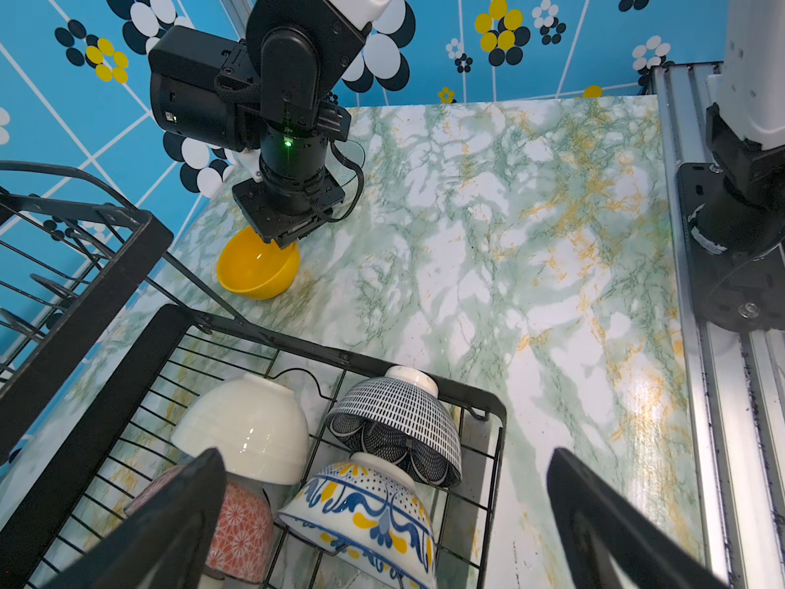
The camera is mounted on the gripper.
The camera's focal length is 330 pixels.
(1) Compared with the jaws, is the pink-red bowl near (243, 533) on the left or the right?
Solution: Looks like left.
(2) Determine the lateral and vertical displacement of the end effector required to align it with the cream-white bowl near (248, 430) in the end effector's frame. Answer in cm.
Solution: It's 9.9 cm left and 12.2 cm down in the gripper's frame.
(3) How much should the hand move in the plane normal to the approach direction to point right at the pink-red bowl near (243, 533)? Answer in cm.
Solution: In the gripper frame, pointing the fingers straight at the pink-red bowl near (243, 533) calls for a shift of 9.7 cm left and 17.1 cm down.
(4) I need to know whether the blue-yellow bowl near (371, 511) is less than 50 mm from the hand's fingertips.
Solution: no
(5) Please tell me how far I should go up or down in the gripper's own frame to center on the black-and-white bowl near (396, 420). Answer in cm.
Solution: It's 9.2 cm down in the gripper's frame.
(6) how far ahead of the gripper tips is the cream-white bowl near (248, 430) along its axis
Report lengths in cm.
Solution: I'd say 11.4 cm.
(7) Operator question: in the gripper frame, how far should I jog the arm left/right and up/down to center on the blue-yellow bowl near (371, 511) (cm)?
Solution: Move 0.4 cm left and 11.9 cm down.
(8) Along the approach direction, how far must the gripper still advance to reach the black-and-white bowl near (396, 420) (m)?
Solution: Roughly 0.096 m.
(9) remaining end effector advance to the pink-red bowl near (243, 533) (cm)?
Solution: About 7.2 cm, forward only.
